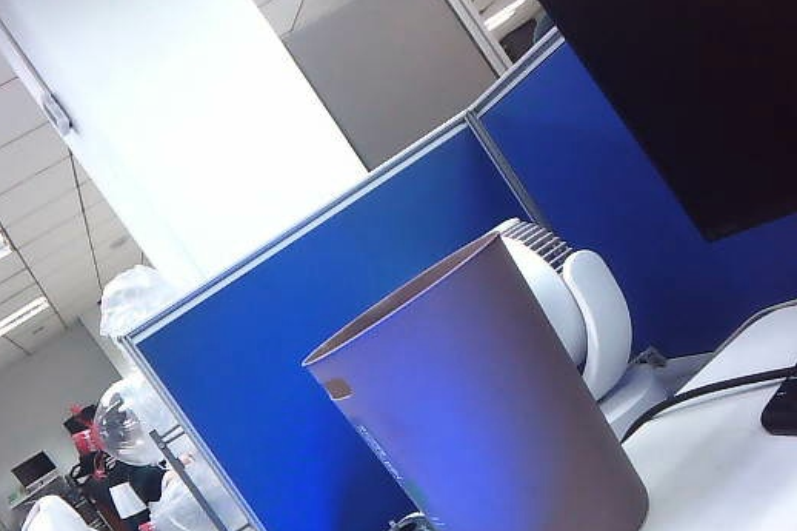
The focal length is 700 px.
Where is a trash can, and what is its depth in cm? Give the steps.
Pixel: (454, 377)
Endpoints: (406, 491), (578, 372)
Size in the image = √((578 − 406)² + (491 − 372)²) = 209 px
Real size ≈ 16.7 cm
Distance = focal length × real size ÷ size in the image = 700 × 16.7 ÷ 209 = 55.9 cm
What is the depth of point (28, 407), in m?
5.684
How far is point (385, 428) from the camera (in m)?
0.547
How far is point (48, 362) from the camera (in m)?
5.795
